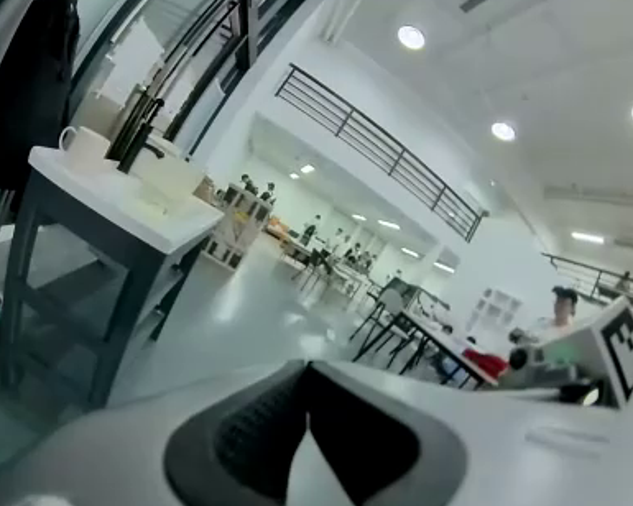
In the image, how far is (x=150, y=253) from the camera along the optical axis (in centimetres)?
44.1

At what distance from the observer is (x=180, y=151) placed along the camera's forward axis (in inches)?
41.02

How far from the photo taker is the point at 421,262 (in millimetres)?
6066

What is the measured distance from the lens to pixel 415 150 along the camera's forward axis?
5545 millimetres

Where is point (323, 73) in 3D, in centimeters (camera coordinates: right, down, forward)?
(18.5, -389.9, 460.8)

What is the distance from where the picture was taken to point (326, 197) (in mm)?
5595

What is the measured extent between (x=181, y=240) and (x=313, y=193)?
5230 millimetres

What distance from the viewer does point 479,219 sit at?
6490mm

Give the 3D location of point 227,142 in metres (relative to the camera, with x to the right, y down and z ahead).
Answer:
(-1.490, -1.873, 3.779)

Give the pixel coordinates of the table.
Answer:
(122, 204)

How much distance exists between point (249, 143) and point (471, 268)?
6218 mm

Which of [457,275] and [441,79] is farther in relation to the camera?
[457,275]

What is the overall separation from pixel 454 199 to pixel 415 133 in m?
2.056

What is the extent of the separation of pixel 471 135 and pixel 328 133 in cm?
381.2

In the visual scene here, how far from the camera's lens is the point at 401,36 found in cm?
375.8

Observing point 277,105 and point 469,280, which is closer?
point 277,105

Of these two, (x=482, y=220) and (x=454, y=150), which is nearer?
(x=454, y=150)

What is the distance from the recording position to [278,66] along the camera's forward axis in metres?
3.716
